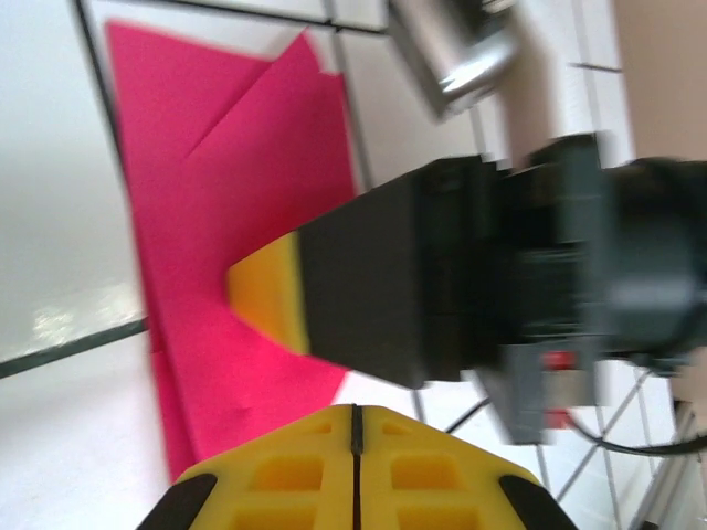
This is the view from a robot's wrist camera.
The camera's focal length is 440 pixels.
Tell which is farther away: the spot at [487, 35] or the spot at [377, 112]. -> spot at [377, 112]
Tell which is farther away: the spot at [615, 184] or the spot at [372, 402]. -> spot at [372, 402]
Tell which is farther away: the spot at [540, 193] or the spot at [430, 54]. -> spot at [430, 54]
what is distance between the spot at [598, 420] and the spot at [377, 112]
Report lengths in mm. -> 308
